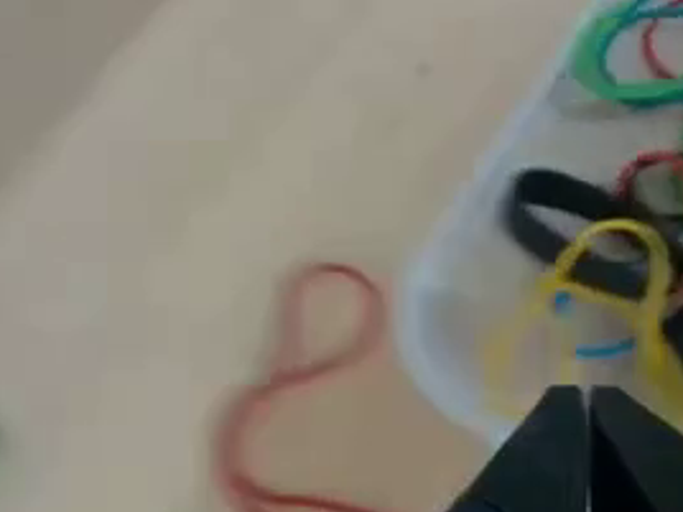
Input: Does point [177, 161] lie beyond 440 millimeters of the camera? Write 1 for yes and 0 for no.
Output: 0
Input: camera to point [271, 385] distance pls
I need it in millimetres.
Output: approximately 258 millimeters
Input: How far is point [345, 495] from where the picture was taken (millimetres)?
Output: approximately 256 millimeters
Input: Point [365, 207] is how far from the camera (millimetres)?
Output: approximately 262 millimeters
